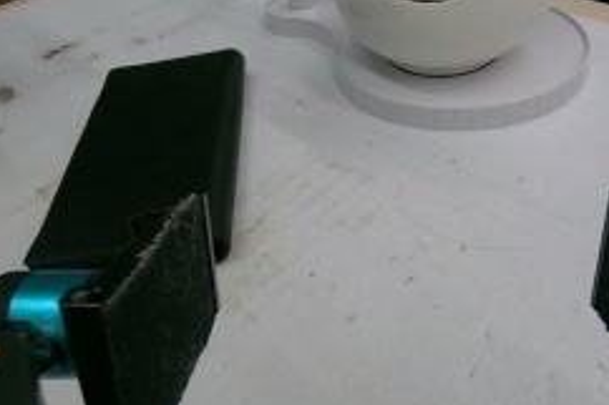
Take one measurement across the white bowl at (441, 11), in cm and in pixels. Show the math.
Actual size ≈ 11.3 cm
Edge pixels: (343, 15), (544, 15)
Apparent size = 544 − 343 = 201 px
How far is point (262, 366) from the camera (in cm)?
21.7
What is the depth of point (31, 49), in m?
0.454
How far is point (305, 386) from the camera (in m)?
0.208
